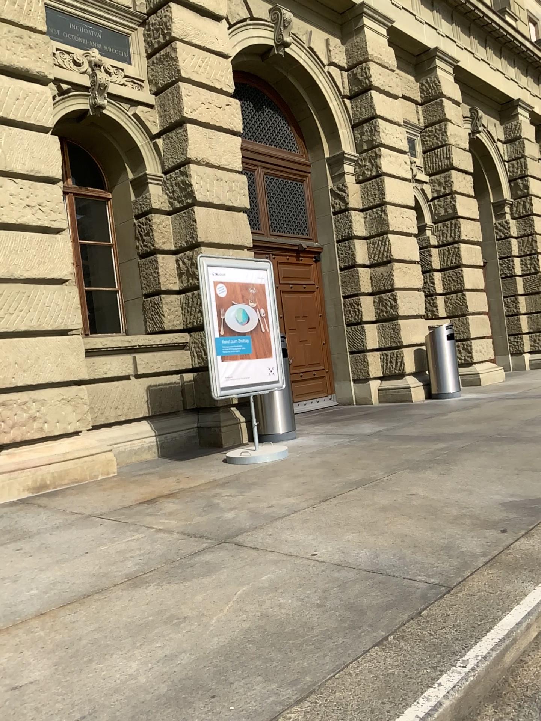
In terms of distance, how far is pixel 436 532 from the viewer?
309 centimetres

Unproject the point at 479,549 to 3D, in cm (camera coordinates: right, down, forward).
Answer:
(97, 91, 279)

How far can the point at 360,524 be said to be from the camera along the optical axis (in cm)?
336

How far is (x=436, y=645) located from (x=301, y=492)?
2230mm

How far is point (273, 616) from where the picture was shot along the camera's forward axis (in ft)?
7.56

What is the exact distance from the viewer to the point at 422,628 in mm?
2090

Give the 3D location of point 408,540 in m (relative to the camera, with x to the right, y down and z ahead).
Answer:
(0.70, 0.94, 3.02)

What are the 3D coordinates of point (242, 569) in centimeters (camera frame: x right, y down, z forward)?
(-13, 102, 284)

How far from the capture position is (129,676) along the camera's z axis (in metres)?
1.99

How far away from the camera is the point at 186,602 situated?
99.3 inches

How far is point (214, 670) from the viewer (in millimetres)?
1966

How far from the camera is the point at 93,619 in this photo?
8.08ft

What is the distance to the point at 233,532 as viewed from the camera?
3406mm

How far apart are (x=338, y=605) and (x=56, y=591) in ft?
4.45
